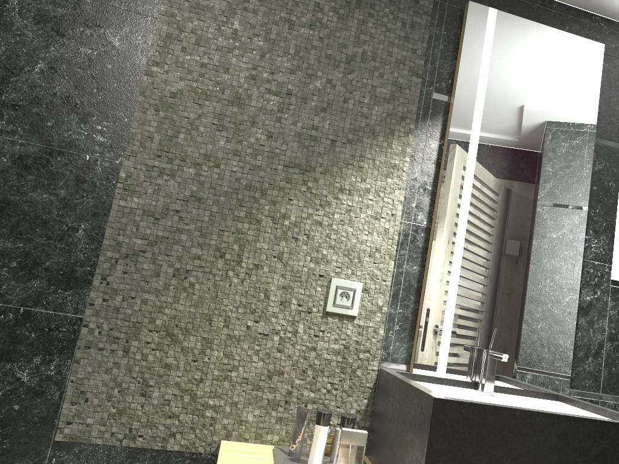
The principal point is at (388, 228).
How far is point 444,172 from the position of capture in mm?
2144

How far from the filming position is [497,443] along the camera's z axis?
4.79 ft

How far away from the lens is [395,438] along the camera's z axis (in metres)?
1.68

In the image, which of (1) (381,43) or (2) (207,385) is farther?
(1) (381,43)

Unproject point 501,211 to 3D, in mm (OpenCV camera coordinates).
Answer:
(466, -70, 2186)

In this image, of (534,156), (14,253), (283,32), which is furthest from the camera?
(534,156)

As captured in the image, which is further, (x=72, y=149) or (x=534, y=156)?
(x=534, y=156)

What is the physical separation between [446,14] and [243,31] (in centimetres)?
86

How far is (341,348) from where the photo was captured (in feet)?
6.54

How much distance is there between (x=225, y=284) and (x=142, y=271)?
28cm

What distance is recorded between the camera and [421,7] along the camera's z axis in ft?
7.41

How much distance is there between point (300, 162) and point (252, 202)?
0.77ft

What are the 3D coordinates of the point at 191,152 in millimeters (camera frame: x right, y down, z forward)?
(-724, -278, 1945)

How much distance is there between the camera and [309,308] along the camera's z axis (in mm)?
1980

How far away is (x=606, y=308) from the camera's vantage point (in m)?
2.31

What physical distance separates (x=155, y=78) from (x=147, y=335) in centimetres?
93

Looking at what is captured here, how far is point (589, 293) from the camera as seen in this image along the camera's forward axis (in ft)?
7.54

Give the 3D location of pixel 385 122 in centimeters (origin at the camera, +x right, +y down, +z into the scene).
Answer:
(-1, -43, 215)

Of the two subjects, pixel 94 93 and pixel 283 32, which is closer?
pixel 94 93

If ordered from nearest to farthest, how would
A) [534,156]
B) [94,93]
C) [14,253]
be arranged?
[14,253] → [94,93] → [534,156]

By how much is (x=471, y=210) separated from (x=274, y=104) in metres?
0.89

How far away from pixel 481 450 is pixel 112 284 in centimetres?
133

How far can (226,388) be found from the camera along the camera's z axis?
1.88 m
